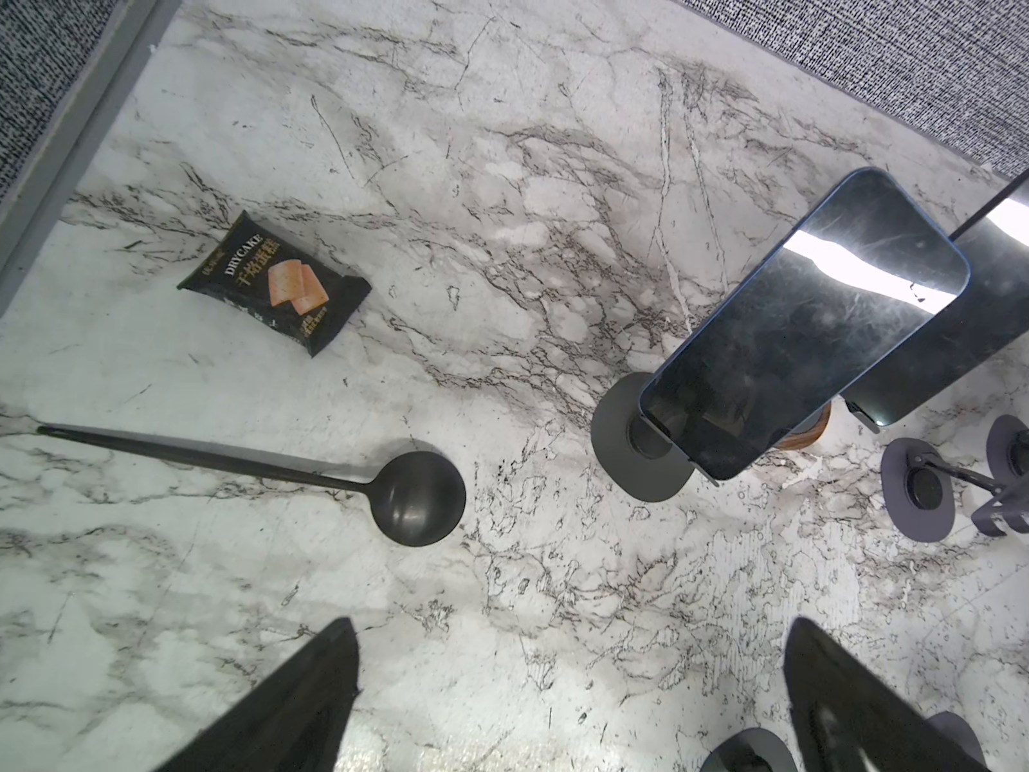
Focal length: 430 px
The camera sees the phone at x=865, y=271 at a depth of 187 mm.
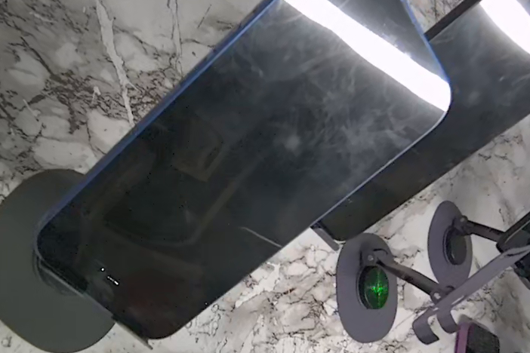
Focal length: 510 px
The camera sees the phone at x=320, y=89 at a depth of 160 mm.
